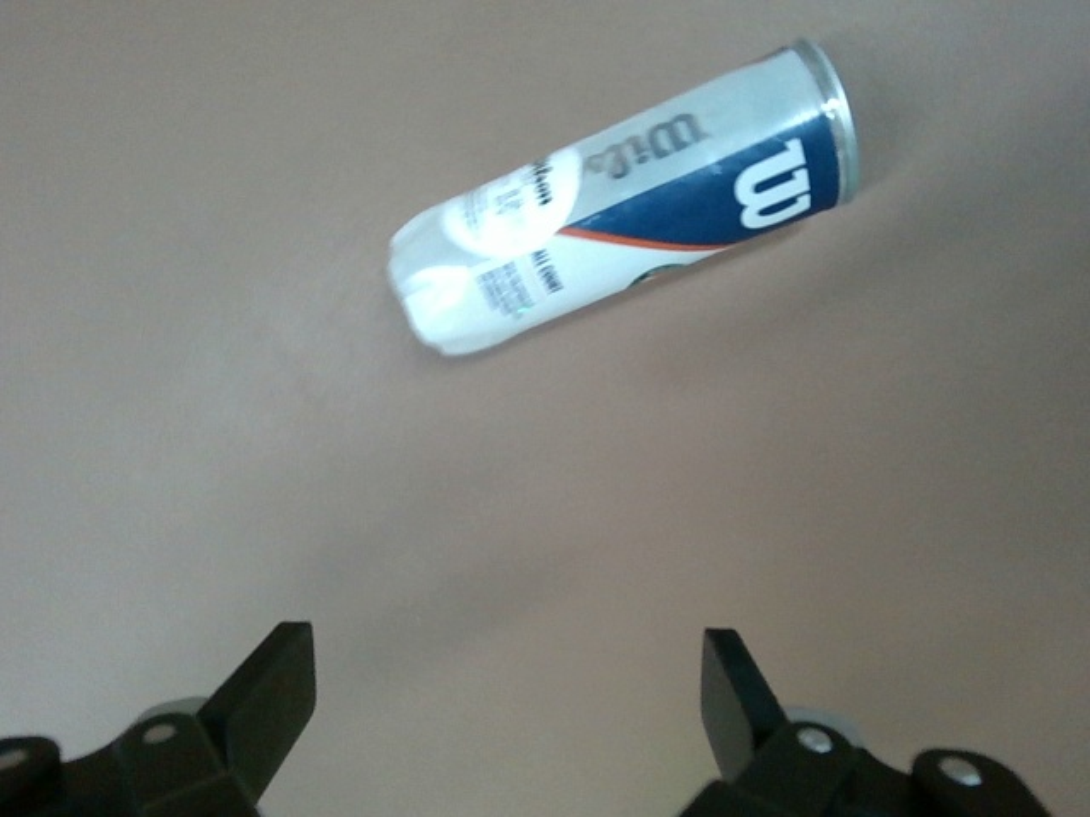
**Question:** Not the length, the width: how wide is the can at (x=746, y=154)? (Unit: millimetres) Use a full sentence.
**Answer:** The width of the can at (x=746, y=154) is 67 mm.

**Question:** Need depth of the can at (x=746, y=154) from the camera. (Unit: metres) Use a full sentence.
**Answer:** From where the picture was taken, the can at (x=746, y=154) is about 0.276 m away.

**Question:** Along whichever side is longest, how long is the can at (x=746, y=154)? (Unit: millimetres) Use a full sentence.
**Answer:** The estimate for the length of the can at (x=746, y=154) is 211 mm.

